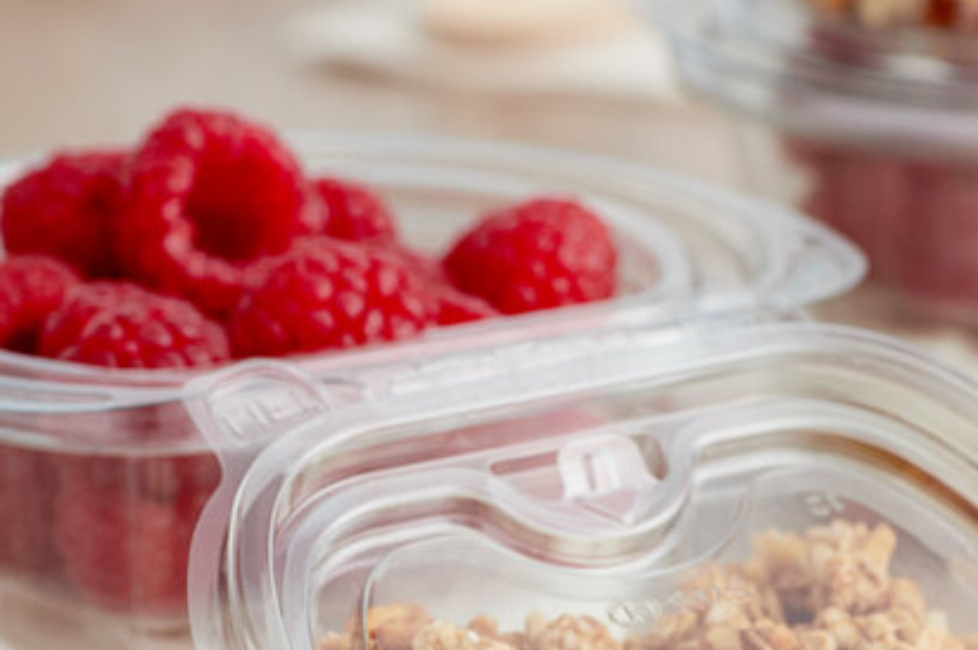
Query: Guess how far the raspberry at (210,207) is from the lens. Give it in millimetres.
Result: Roughly 399 mm.
Query: need width of the raspberry at (210,207)
Give it in millimetres.
Result: 19 mm
